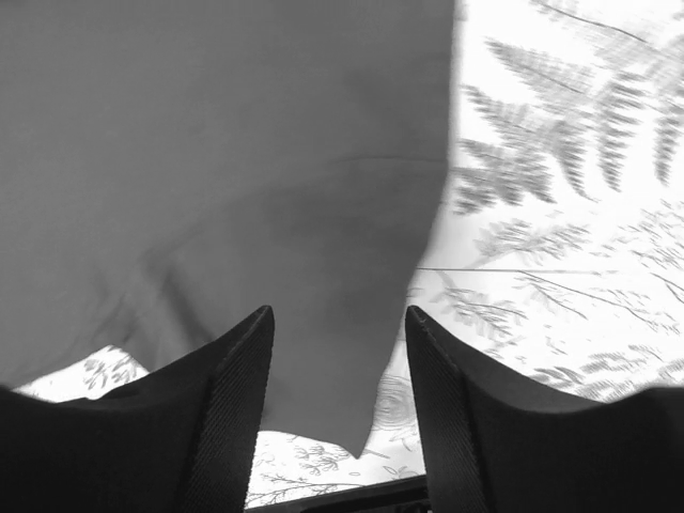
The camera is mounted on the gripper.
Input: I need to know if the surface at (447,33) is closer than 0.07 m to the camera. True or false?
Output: false
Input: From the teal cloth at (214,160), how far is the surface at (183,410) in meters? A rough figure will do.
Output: 0.14 m
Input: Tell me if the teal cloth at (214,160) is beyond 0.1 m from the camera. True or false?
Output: true
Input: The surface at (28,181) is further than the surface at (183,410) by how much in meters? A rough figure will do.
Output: 0.14 m
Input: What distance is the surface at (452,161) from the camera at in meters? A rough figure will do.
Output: 0.17 m
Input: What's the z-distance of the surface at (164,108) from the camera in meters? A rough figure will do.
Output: 0.18 m
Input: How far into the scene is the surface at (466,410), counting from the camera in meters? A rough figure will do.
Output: 0.07 m
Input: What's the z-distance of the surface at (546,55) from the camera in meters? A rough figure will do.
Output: 0.15 m
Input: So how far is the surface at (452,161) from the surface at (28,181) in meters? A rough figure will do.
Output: 0.20 m
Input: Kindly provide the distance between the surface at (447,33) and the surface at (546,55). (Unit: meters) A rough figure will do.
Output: 0.04 m
